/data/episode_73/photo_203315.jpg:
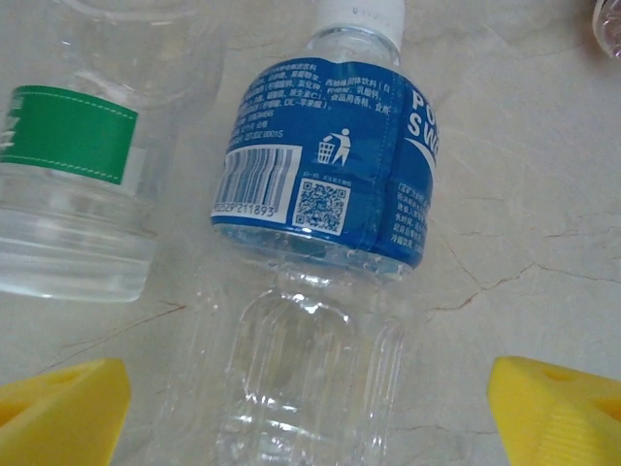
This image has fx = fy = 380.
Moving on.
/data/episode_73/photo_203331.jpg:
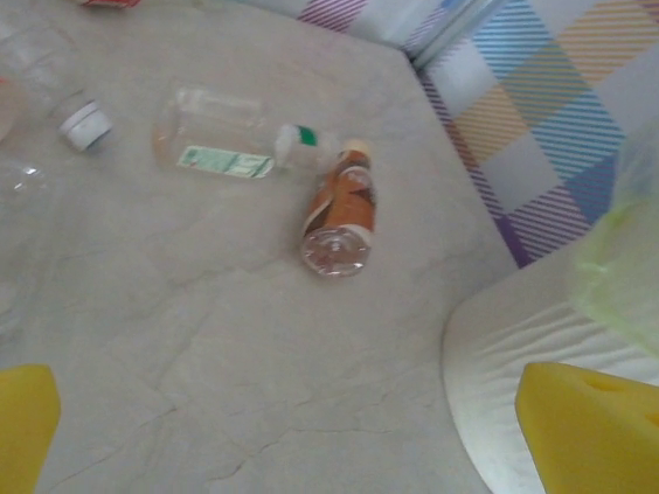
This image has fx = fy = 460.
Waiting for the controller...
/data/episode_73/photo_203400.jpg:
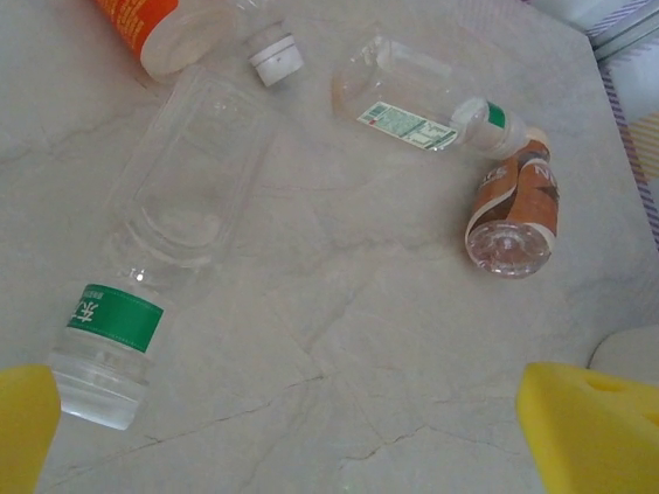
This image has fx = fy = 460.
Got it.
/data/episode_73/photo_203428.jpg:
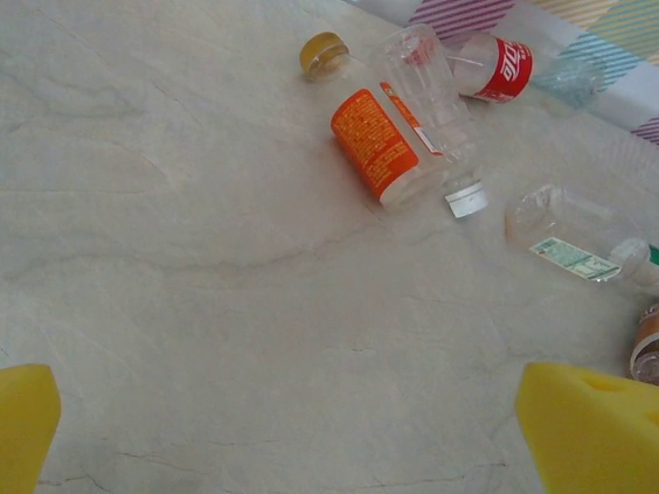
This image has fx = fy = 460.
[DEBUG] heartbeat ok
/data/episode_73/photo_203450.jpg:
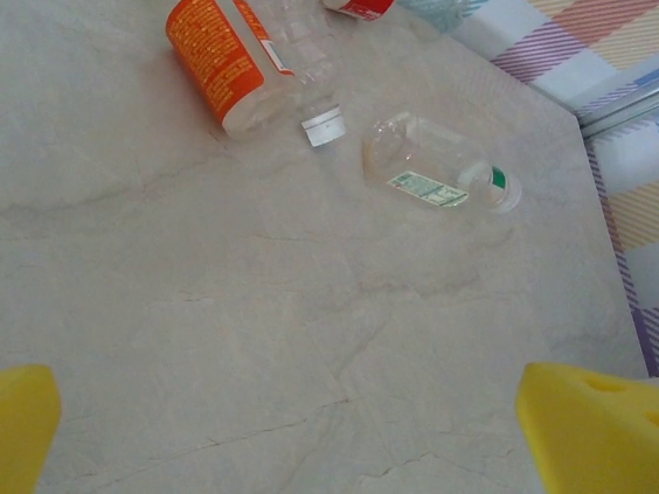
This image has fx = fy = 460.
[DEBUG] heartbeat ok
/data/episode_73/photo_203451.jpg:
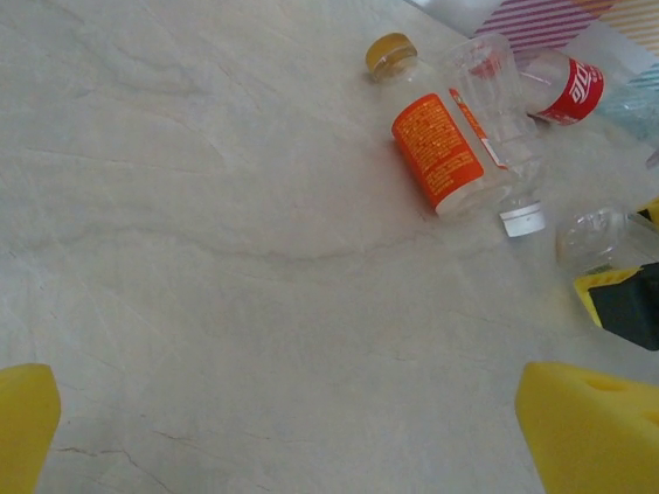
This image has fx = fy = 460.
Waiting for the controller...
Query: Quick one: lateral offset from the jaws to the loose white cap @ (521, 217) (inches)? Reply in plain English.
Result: 7.5 inches right.
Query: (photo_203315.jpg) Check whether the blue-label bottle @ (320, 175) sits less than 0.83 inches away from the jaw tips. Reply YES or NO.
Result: NO
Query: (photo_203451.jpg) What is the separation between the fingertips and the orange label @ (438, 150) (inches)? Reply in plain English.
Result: Around 10.7 inches, I'd say.
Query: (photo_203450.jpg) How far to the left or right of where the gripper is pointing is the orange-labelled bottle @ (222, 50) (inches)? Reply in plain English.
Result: Close to 1.5 inches left.
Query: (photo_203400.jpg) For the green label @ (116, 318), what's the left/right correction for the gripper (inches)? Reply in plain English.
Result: About 2.6 inches left, I think.
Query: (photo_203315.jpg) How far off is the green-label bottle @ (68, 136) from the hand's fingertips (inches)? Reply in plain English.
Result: 3.1 inches away.
